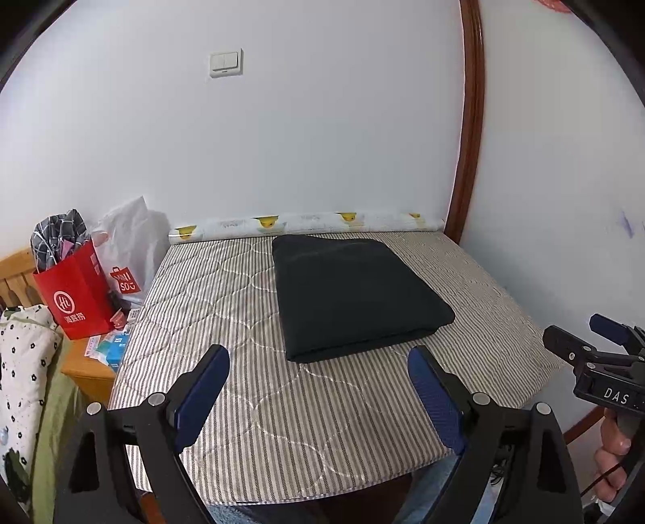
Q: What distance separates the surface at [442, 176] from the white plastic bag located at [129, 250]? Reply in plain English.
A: The distance is about 103.9 centimeters.
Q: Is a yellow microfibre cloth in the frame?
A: No.
